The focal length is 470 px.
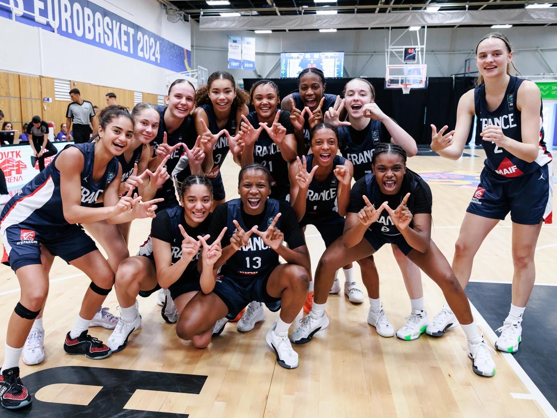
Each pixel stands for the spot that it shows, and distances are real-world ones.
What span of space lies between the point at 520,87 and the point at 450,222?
13.1 ft

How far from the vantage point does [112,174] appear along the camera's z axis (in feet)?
9.24

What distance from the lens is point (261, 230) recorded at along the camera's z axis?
116 inches

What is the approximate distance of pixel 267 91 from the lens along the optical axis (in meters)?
3.28

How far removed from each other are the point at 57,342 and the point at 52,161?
1193mm

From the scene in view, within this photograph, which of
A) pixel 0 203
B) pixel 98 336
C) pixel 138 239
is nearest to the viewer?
pixel 98 336

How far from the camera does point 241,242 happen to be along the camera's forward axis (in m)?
2.74

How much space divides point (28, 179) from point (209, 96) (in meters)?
6.70

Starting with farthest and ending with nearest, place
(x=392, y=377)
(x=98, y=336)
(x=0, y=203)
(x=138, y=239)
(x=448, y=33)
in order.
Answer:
(x=448, y=33) → (x=0, y=203) → (x=138, y=239) → (x=98, y=336) → (x=392, y=377)

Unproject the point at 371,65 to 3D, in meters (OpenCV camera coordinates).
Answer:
(4.57, -7.06, 23.24)

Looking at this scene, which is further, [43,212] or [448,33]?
[448,33]

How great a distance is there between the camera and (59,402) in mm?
2348

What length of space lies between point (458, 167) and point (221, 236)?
1251 cm

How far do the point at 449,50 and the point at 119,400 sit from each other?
23966 millimetres

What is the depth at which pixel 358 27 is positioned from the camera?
60.9 feet

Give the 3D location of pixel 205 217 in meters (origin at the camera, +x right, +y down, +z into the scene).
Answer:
(-0.46, 0.05, 2.97)

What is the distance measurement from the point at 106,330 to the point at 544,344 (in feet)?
9.60

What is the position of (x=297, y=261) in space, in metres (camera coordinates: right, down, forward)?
(0.11, 0.32, 2.88)

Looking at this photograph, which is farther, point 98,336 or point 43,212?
point 98,336

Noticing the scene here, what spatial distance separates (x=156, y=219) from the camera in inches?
114

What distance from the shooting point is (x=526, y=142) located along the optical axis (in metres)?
2.76

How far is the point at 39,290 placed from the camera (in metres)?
2.39

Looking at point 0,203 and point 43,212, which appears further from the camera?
point 0,203
